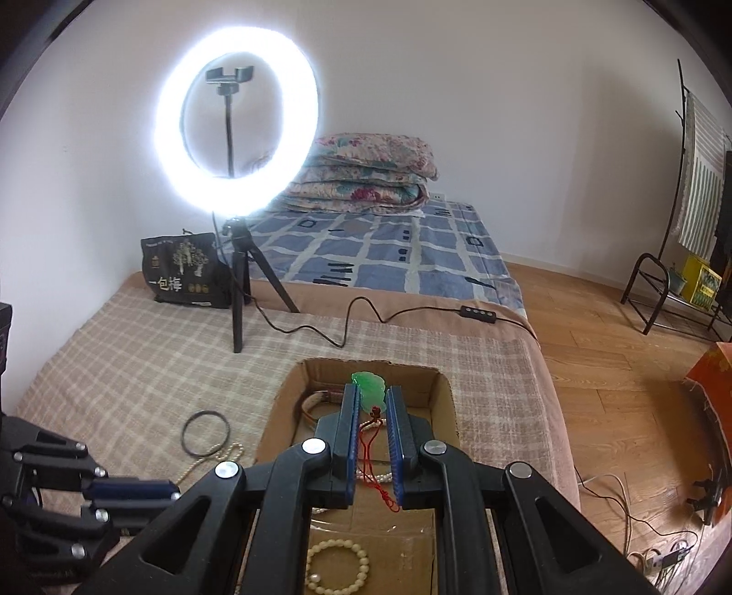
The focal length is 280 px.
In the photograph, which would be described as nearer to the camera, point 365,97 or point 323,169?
point 323,169

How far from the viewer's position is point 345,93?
3.734 feet

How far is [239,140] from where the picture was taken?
909mm

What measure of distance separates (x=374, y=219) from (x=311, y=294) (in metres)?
0.594

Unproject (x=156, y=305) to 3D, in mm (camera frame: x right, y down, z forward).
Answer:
(-472, -28, 498)

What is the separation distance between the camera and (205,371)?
364 mm

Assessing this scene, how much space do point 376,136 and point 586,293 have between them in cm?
140.8

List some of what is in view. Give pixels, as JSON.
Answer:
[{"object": "green pendant", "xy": [372, 390]}]

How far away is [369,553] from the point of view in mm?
186

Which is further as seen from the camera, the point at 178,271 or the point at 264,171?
the point at 178,271

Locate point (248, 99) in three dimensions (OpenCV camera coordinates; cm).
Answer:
(-51.3, -93.3, 85.1)

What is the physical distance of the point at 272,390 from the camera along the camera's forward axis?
0.348 m

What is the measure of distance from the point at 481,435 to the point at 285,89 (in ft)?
1.476

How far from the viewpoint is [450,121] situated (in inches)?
44.87

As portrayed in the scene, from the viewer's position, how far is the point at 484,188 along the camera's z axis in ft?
4.306

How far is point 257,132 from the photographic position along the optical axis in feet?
3.293

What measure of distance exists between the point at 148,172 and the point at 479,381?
0.952m
